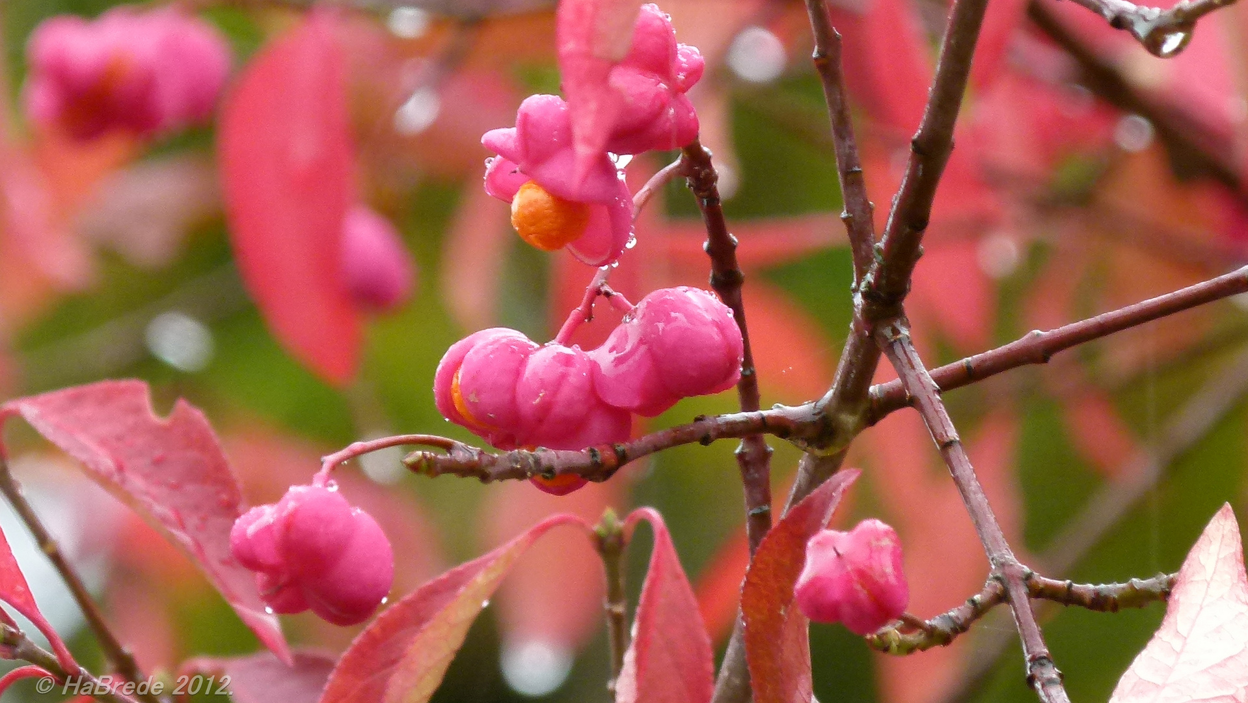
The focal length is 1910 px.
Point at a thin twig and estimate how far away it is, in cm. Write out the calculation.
Location: (730, 297)
Endpoints: (697, 140), (757, 549)
Size in pixels = sqrt((757 - 697)^2 + (549 - 140)^2) = 413 px
Actual size ≈ 3.2 cm
Depth = focal length * actual size / size in pixels = 1910 * 3.2 / 413 = 14.8 cm
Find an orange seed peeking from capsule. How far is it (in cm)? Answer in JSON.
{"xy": [547, 217], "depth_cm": 13.4}
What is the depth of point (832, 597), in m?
0.129
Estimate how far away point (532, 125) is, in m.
0.132
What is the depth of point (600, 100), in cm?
11.8
